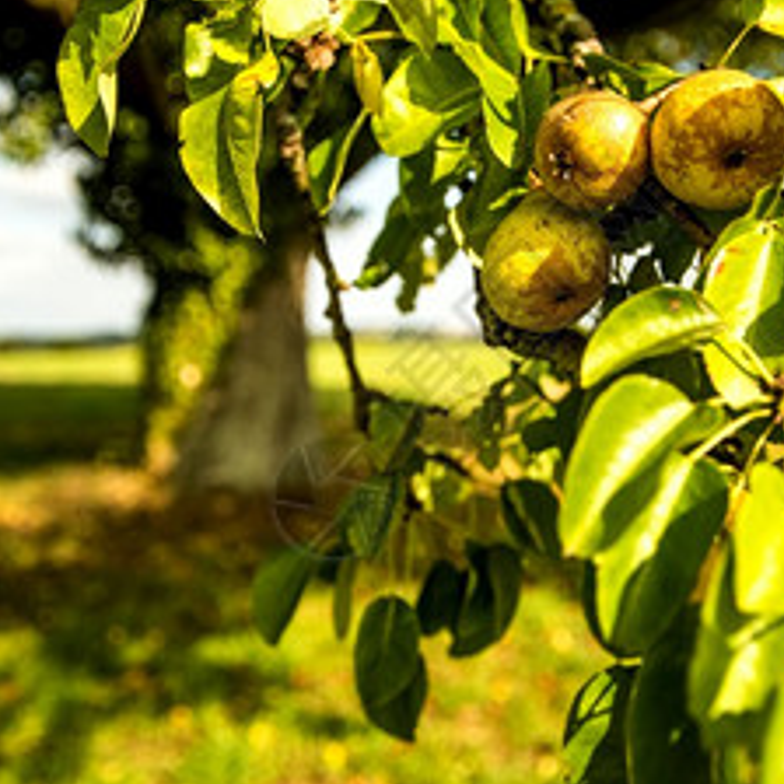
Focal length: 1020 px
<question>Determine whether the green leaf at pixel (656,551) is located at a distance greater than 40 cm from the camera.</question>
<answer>No</answer>
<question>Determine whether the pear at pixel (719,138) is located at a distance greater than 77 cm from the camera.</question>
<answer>No</answer>
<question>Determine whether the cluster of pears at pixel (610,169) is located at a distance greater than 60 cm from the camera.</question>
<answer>No</answer>
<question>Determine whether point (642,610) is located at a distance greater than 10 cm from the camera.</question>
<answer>Yes</answer>
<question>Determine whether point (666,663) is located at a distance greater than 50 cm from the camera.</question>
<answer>No</answer>
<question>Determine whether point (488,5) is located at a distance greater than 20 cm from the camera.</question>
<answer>Yes</answer>
